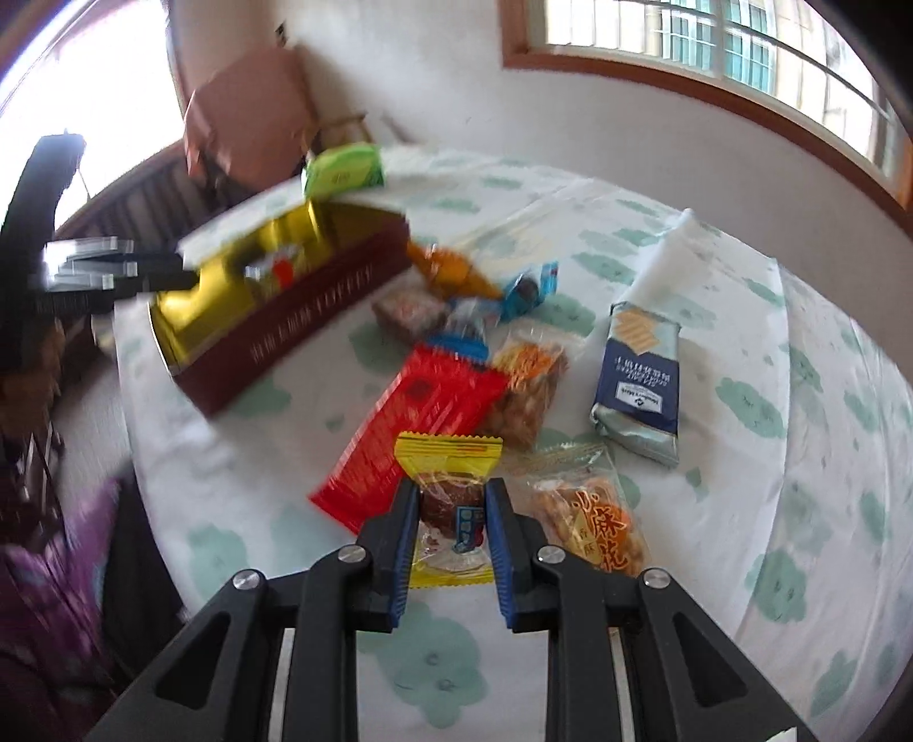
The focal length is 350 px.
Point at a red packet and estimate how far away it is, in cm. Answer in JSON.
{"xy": [439, 395], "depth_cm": 18.2}
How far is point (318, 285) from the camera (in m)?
0.24
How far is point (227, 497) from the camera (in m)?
0.18
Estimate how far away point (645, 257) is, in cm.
30.6
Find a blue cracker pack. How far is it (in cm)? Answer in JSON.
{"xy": [635, 405], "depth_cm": 18.0}
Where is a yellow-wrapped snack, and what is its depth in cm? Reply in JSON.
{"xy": [451, 467], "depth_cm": 12.2}
